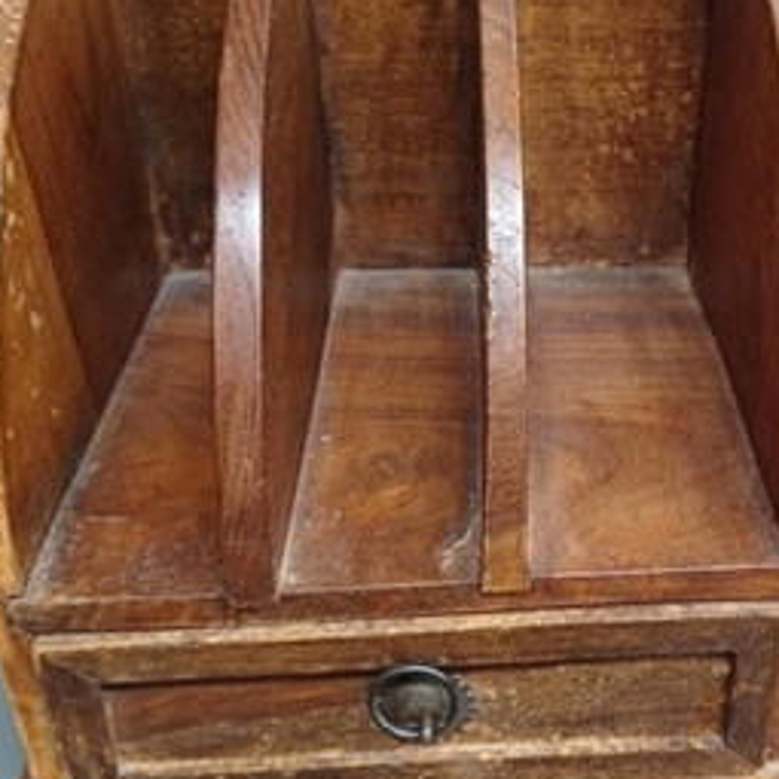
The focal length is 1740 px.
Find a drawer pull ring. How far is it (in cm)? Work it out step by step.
Location: (420, 704)
Edges: (371, 698), (471, 707)
Apparent span = √((471 − 371)² + (707 − 698)²) = 100 px
True span ≈ 3.3 cm
Distance = focal length × true span / apparent span = 1740 × 3.3 / 100 = 57.4 cm
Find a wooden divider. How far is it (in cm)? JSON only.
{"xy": [777, 255], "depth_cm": 57.6}
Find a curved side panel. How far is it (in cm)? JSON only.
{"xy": [41, 264], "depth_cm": 55.9}
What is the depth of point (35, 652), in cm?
54.4
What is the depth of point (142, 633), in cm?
54.6
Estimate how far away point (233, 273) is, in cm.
52.3
